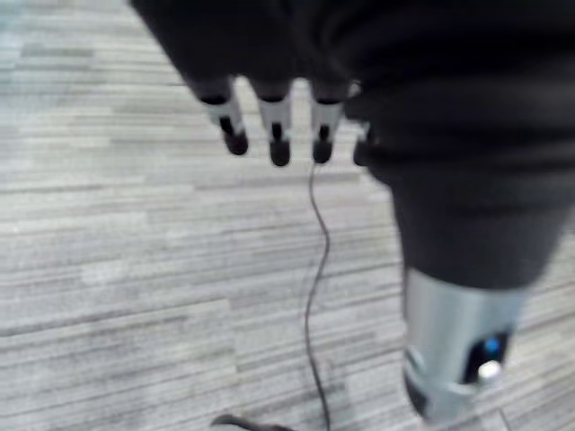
Q: Where along the depth axis is the spot at pixel column 538, row 324, counting from the camera in millimeters?
A: 625
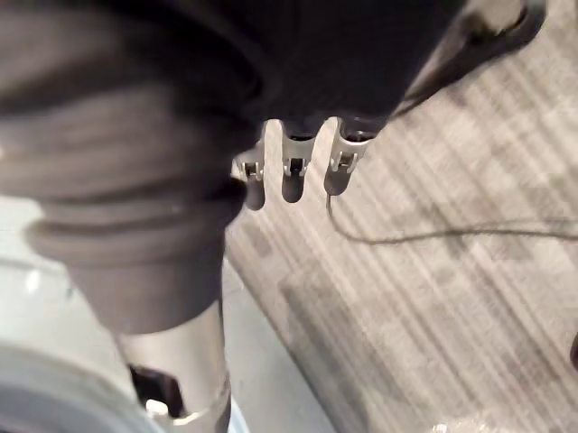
Q: Where along the depth axis is the spot at pixel column 79, row 131, counting from the camera in millimeters?
A: 39
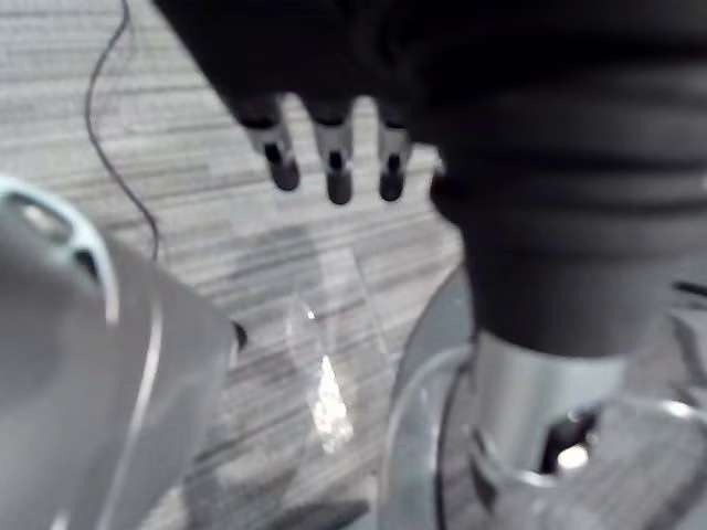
Q: Where along the depth axis is the spot at pixel column 241, row 255, counting from the camera in millimeters?
A: 552
